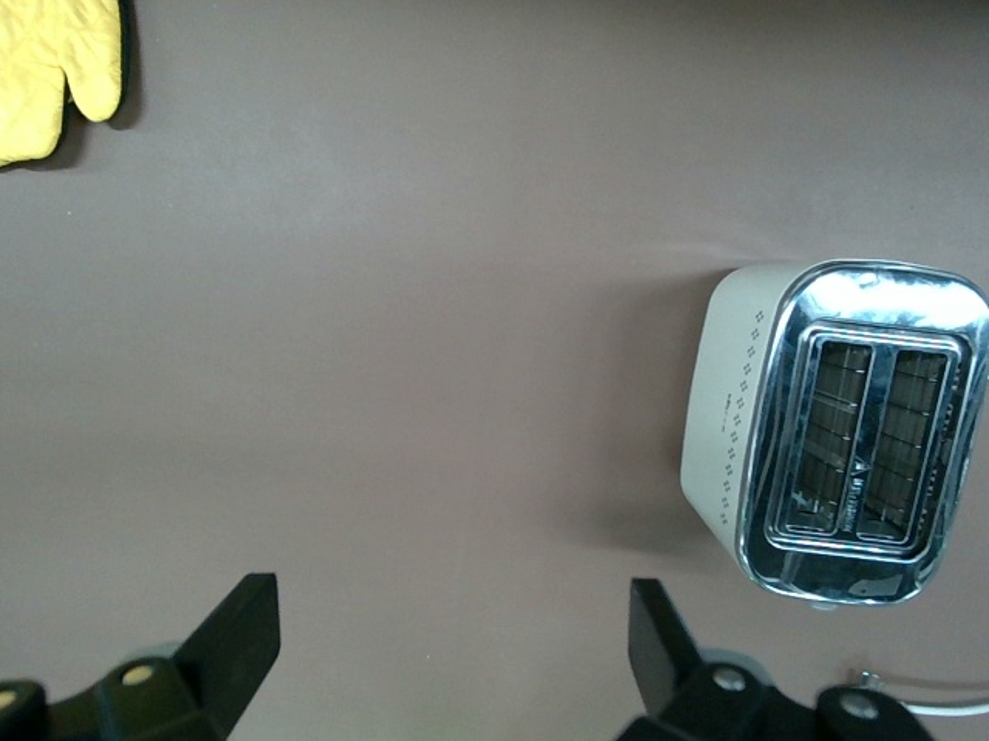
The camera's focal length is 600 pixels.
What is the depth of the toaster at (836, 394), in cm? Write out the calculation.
Real span ≈ 24.7 cm
Edges: (796, 596), (863, 262)
Span in pixels = √((863 - 796)² + (596 - 262)²) = 341 px
Depth = focal length × real span / span in pixels = 600 × 24.7 / 341 = 43.5 cm
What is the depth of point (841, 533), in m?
0.43
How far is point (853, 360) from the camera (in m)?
0.42
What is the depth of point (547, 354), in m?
0.60
